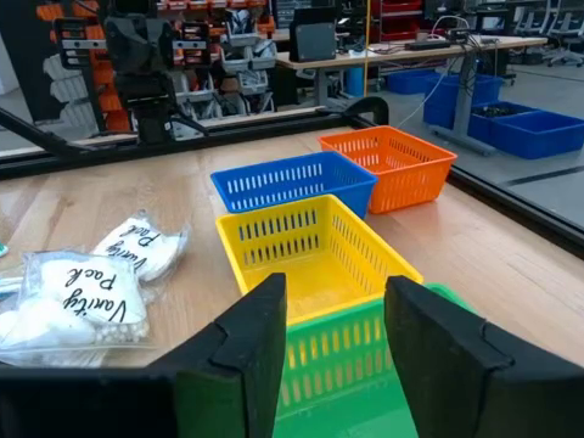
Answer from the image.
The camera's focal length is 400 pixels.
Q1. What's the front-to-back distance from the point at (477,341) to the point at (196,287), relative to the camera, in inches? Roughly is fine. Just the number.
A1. 11

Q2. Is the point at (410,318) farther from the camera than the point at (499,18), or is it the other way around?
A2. point at (499,18)

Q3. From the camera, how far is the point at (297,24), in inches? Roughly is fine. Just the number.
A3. 84

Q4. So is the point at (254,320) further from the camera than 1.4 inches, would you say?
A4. yes

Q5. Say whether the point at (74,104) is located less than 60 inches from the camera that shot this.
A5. no

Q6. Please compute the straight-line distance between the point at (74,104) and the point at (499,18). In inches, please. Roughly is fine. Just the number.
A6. 187

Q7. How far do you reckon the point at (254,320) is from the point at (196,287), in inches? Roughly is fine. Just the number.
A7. 12

